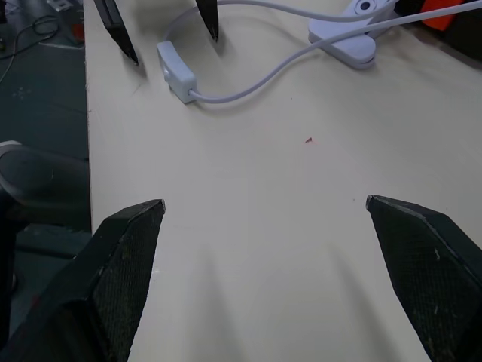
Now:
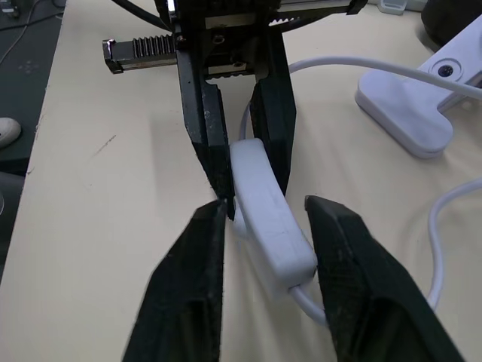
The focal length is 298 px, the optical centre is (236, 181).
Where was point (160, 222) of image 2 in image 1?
[184, 126]
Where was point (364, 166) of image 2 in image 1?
[318, 79]
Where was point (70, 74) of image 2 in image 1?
[100, 51]
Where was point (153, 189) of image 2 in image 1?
[175, 109]
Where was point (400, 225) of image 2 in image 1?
[347, 110]
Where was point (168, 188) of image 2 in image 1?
[185, 108]
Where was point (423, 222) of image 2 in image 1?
[364, 106]
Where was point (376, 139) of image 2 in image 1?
[325, 61]
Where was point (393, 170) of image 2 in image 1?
[340, 79]
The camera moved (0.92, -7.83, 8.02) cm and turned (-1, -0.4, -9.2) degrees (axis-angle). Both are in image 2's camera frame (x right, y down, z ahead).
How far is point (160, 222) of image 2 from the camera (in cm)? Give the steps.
Same point in image 1: (184, 126)
Lens distortion: small
Corrected for the turn = (184, 126) rotated by (1, 0.4, 9.2) degrees = (196, 113)
Parallax in y = 113 − 222 = -109 px
Pixels from centre = 113 − 181 = -68 px
Depth = (focal length × move down − pixels from centre × move ahead) ÷ parallax = (298 × (-7.83) − (-68) × 8.02) ÷ (-109) = (-2333.34 − (-545.36)) ÷ (-109) = -1787.98 ÷ (-109) = 16.4 cm
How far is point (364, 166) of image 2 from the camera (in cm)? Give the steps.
Same point in image 1: (318, 79)
Lens distortion: small
Corrected for the turn = (318, 79) rotated by (1, 0.4, 9.2) degrees = (337, 88)
Parallax in y = 88 − 166 = -78 px
Pixels from centre = 88 − 181 = -93 px
Depth = (focal length × move down − pixels from centre × move ahead) ÷ parallax = (298 × (-7.83) − (-93) × 8.02) ÷ (-78) = (-2333.34 − (-745.86)) ÷ (-78) = -1587.48 ÷ (-78) = 20.4 cm
